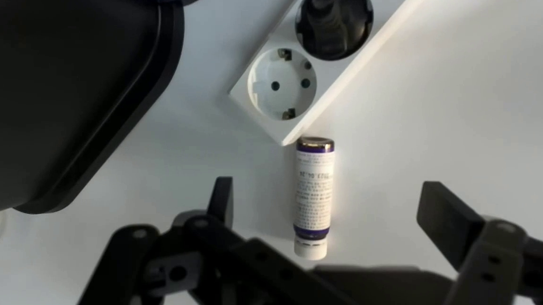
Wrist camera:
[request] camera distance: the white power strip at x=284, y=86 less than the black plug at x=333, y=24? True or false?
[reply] false
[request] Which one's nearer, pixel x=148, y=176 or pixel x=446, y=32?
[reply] pixel x=446, y=32
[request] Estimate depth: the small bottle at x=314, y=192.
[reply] 21.4 cm
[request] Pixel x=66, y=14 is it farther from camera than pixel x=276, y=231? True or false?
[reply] false
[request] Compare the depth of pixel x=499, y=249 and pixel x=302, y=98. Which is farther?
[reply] pixel x=302, y=98
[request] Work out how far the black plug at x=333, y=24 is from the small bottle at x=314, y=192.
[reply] 10.2 cm
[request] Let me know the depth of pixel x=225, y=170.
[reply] 25.5 cm
